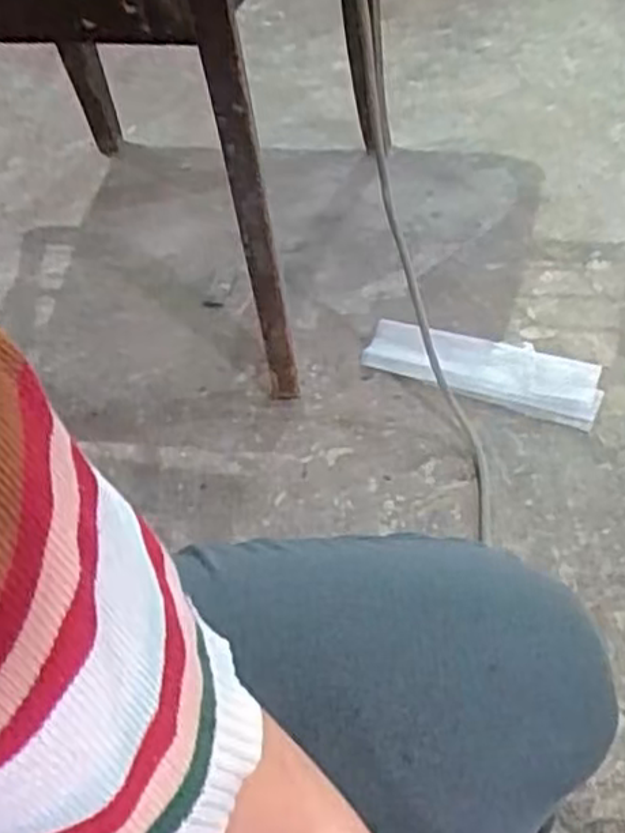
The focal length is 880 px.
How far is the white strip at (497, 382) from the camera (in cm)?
90.4
